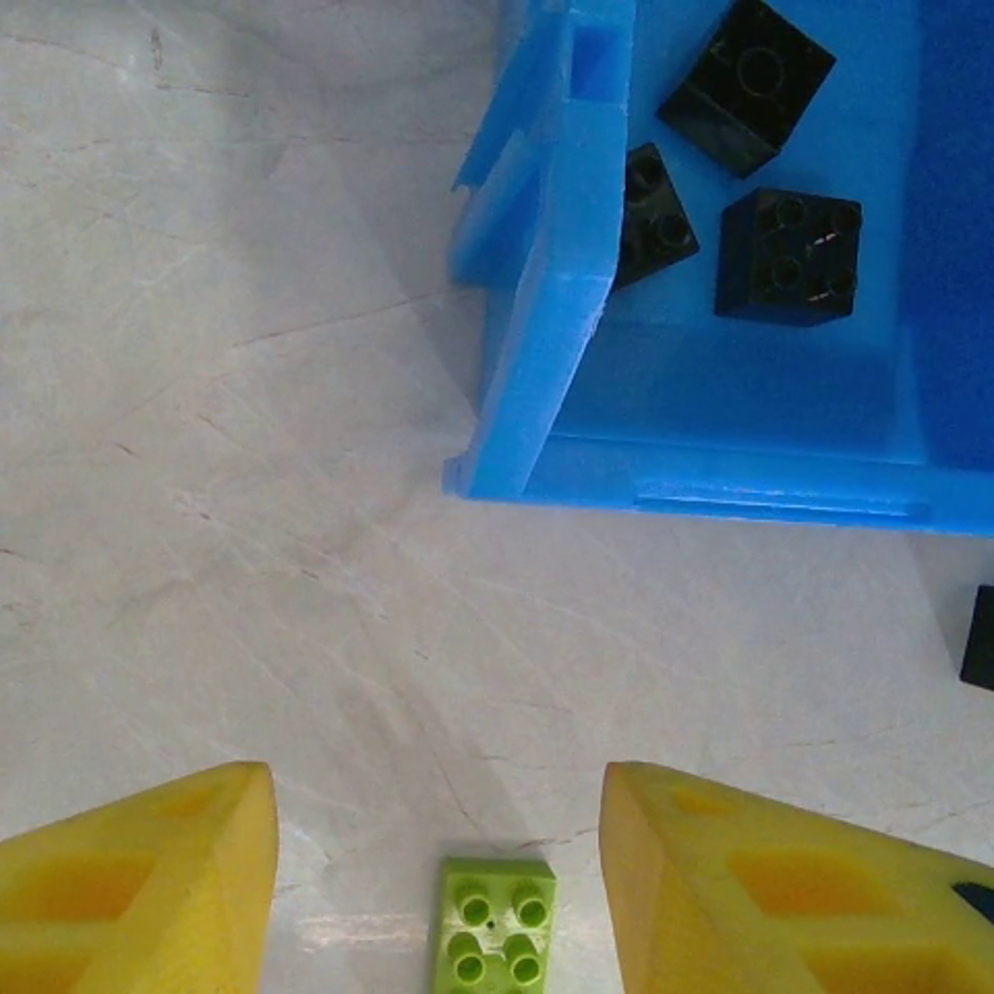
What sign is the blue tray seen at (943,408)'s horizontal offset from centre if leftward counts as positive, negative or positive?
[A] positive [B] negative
B
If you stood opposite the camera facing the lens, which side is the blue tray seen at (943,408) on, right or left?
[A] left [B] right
A
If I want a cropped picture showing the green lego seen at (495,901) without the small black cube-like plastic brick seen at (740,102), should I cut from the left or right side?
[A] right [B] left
A
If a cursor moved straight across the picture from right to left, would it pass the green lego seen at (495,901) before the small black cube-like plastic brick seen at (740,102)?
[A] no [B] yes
A
